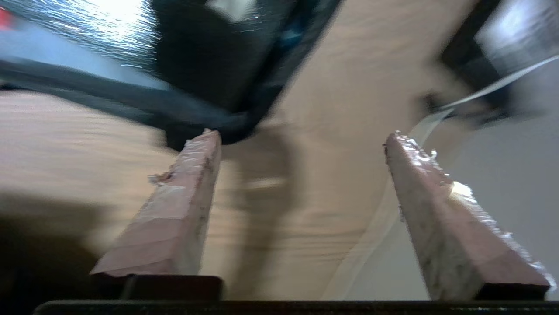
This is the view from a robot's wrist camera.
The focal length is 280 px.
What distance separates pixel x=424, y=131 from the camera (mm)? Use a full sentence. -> From the viewpoint of this photo, pixel x=424, y=131 is 612 millimetres away.
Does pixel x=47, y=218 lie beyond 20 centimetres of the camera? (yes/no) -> Yes
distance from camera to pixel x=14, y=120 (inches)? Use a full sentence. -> From the viewpoint of this photo, pixel x=14, y=120 is 12.7 inches away.
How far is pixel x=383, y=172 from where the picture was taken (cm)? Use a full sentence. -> Pixel x=383, y=172 sits 62.4 centimetres from the camera.
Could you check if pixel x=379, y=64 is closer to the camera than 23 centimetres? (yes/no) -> No
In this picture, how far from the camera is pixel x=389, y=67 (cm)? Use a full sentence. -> Pixel x=389, y=67 sits 50.0 centimetres from the camera.
